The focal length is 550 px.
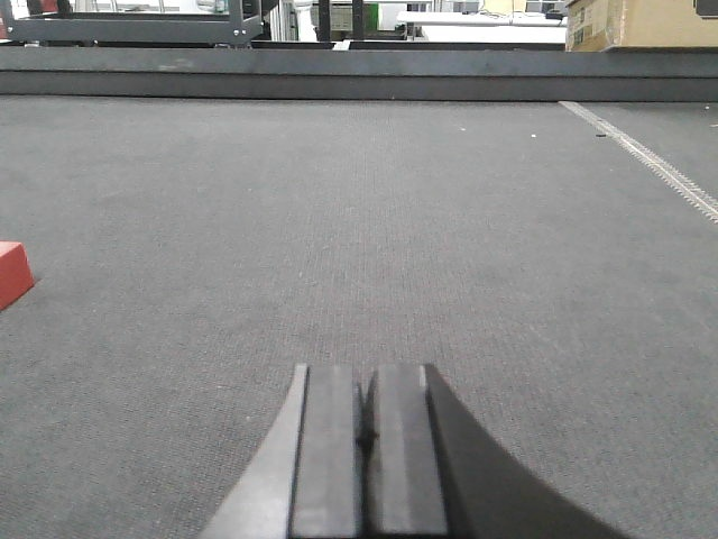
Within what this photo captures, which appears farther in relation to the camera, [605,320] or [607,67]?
[607,67]

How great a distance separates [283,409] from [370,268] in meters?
0.33

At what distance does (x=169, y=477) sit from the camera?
25.1 cm

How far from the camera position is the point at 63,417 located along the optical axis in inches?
11.15

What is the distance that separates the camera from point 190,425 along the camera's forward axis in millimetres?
279

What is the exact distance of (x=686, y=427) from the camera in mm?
282

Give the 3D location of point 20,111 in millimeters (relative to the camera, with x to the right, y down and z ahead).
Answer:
(-506, -207, 836)

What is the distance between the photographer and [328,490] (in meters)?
0.08

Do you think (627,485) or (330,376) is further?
(627,485)

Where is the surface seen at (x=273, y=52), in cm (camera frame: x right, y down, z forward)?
(-14.0, -32.2, 90.4)

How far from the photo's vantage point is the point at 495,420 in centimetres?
28.5

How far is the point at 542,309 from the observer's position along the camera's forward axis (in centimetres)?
37.7

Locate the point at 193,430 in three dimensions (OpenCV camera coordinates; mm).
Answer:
(-82, 89, 275)

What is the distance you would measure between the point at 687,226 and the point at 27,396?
20.42 inches

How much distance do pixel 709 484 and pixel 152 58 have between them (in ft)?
3.02

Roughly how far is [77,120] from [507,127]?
2.005 feet

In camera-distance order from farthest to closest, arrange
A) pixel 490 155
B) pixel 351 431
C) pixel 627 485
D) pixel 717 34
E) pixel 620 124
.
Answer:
1. pixel 717 34
2. pixel 620 124
3. pixel 490 155
4. pixel 627 485
5. pixel 351 431

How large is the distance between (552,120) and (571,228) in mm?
379

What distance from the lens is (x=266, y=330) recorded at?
350mm

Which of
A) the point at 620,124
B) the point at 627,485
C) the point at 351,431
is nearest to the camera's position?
the point at 351,431

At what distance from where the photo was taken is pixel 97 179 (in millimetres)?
590

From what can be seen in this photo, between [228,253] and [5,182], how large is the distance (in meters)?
0.30

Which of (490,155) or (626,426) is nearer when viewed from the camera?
(626,426)
